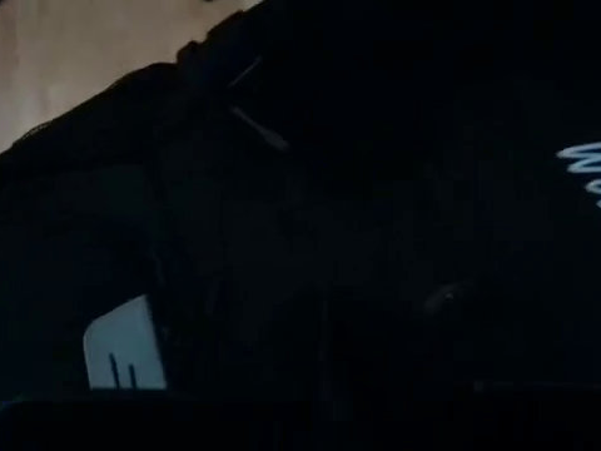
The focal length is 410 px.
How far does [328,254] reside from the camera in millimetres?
241

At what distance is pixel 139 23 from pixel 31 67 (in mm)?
177

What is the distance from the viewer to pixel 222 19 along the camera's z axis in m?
0.40

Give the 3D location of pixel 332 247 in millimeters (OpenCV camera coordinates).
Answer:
(18, 13, 242)

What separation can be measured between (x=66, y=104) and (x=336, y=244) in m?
0.40

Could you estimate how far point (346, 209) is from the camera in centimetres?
24.7

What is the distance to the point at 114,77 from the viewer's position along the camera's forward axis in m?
0.44

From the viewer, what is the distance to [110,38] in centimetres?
45.5

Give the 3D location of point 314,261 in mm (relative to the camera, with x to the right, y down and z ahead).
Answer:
(8, 21, 242)

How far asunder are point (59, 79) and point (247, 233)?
38.5cm

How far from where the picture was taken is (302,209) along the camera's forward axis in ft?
0.83

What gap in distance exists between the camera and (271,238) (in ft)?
0.83

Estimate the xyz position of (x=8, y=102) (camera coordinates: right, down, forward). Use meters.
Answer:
(-0.382, -0.161, 0.503)

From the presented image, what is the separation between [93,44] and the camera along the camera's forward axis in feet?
1.52

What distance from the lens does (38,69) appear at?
19.47 inches

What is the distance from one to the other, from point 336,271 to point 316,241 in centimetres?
2.2

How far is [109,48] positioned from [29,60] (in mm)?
145
